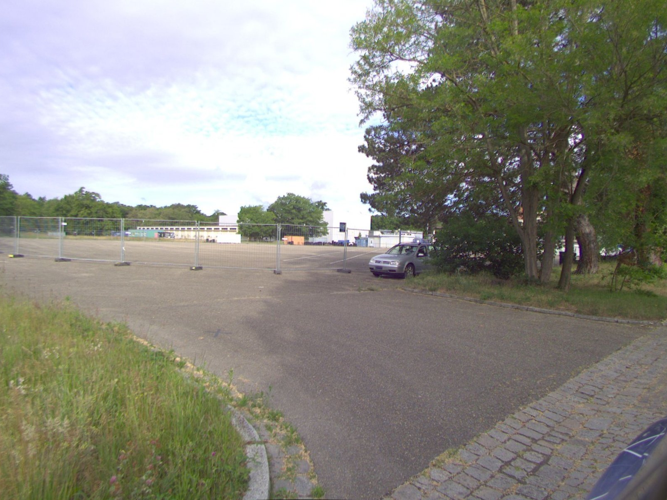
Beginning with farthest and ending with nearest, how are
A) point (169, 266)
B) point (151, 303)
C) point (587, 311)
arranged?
point (169, 266) > point (587, 311) > point (151, 303)

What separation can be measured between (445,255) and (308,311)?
8.10 m

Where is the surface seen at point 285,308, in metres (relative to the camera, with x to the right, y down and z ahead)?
(-1.00, 1.17, 8.53)

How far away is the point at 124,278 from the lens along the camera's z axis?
12836 millimetres

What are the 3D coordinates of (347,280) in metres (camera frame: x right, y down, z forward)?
(0.50, 1.07, 15.33)

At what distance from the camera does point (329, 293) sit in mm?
11682

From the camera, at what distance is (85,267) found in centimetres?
1581

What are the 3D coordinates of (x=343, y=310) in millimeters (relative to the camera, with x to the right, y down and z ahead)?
(201, 1194, 8580)

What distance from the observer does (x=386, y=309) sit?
8.98 m

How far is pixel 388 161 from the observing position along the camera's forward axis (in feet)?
68.4

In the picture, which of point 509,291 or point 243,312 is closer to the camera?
point 243,312

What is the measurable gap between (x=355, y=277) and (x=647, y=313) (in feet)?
30.2

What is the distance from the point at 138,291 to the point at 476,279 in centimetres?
932

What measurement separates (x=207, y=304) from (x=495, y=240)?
31.1 ft

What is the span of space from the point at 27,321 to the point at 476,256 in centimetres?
1333

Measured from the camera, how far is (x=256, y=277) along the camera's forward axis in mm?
14690

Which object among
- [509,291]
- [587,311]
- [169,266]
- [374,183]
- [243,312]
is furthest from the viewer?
[374,183]

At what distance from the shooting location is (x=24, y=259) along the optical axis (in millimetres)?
18729

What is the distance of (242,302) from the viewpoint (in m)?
9.14

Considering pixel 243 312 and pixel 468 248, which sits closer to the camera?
pixel 243 312

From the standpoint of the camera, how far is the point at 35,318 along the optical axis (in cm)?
492

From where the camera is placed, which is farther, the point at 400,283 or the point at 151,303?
the point at 400,283

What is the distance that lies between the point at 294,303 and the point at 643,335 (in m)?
6.75
